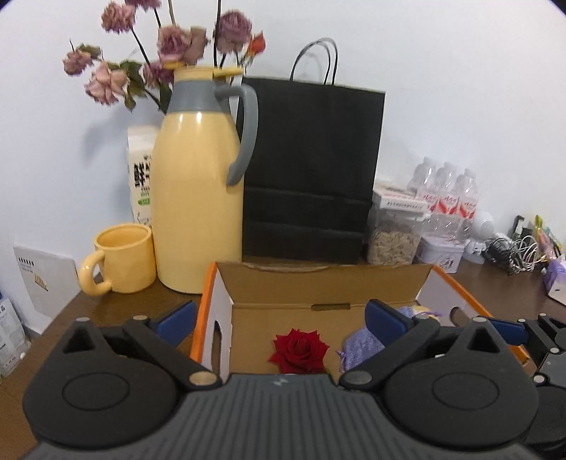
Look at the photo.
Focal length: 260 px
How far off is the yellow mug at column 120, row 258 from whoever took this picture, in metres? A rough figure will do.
About 0.32 m.
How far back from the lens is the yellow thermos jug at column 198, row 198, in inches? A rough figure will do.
About 13 in.
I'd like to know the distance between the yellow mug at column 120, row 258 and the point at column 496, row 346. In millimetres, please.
About 396 mm.
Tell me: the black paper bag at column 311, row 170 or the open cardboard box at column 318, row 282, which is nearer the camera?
The open cardboard box.
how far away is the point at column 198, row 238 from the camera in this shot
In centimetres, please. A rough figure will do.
About 34 cm.
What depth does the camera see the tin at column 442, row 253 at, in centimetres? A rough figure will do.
About 47 cm.
